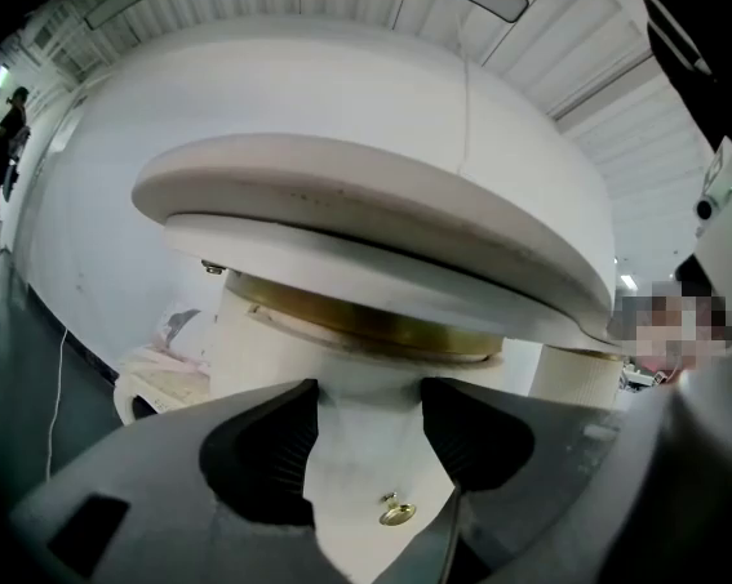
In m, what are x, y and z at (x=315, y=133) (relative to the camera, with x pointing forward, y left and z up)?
(0.622, 0.202, 0.618)

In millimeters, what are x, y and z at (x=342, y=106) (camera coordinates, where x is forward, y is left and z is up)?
(637, 107, 794)

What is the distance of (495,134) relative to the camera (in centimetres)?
76.7

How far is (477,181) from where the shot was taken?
2.396 ft

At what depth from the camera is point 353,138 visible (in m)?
0.65

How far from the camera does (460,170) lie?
717 millimetres

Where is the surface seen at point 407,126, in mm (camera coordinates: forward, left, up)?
(682, -175, 721)

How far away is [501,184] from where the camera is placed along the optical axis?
2.486 feet

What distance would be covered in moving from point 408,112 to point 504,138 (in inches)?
23.65

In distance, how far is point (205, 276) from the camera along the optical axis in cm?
56.9

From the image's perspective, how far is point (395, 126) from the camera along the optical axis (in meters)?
0.67

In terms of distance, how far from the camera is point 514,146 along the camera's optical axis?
2.594 feet

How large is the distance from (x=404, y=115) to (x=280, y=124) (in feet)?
1.76

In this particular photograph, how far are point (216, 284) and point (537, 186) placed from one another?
163.0 cm

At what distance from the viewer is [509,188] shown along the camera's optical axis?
30.17 inches
